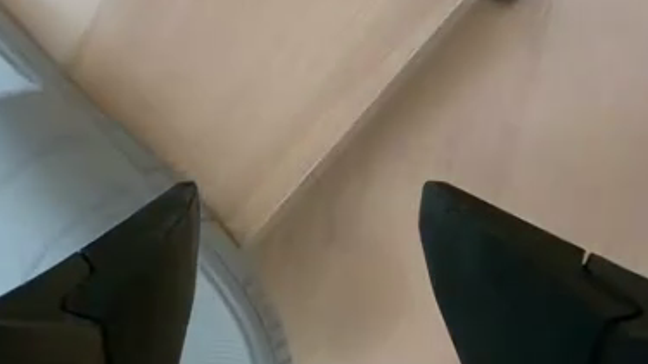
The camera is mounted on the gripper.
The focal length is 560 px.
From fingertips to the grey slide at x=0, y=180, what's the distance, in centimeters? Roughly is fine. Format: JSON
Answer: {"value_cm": 10}
